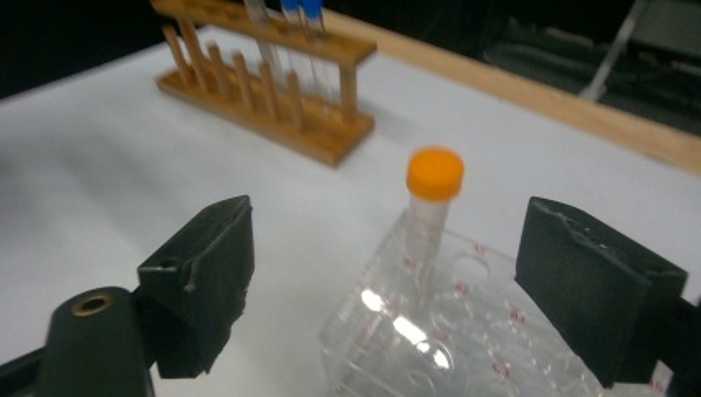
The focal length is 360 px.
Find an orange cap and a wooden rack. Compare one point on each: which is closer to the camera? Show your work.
Orange cap: pixel (437, 169), depth ≈ 13.3 cm
Wooden rack: pixel (319, 128), depth ≈ 32.5 cm
Compare the depths: 13.3 < 32.5
Answer: orange cap
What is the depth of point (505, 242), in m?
0.256
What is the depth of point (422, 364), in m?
0.136
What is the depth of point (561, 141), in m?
0.333
